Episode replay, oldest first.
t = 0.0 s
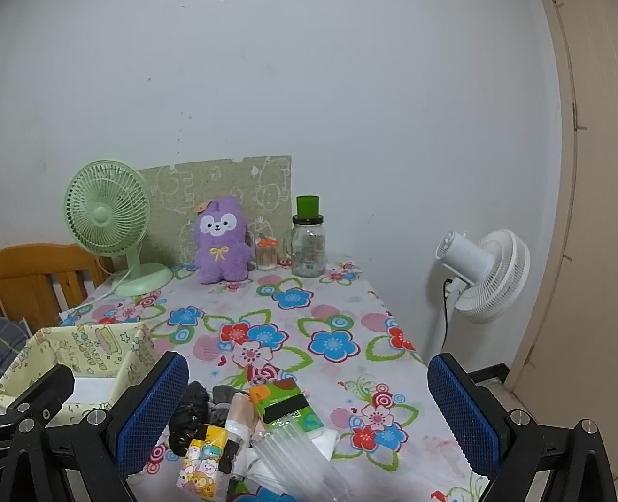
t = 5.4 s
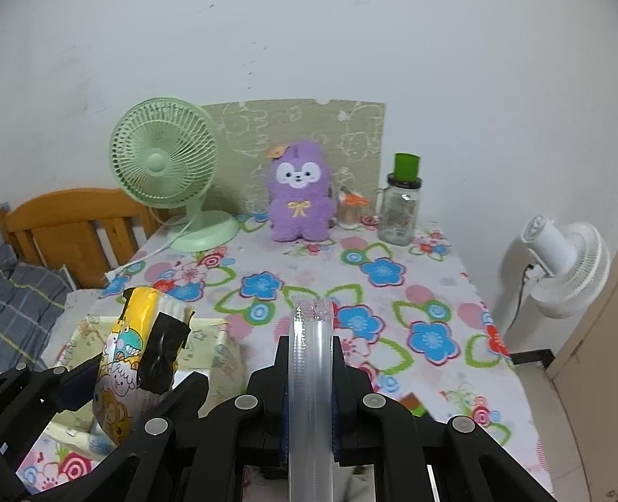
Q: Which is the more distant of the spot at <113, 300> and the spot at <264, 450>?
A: The spot at <113, 300>
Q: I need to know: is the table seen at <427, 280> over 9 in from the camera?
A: Yes
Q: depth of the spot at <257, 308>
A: Approx. 17.3 in
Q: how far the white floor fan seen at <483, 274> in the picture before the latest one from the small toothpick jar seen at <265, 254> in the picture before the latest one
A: Approx. 23.5 in
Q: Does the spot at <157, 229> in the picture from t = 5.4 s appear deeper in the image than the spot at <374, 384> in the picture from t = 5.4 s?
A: Yes
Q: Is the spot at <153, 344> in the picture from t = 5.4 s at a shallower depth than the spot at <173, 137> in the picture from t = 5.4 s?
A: Yes
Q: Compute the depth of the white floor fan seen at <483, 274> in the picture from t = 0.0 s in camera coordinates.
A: Approx. 27.5 in
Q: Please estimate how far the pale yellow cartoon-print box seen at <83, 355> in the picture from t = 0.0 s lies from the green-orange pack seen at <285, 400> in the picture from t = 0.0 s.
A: Approx. 12.2 in
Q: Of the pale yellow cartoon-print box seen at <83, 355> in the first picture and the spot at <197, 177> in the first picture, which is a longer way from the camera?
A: The spot at <197, 177> in the first picture
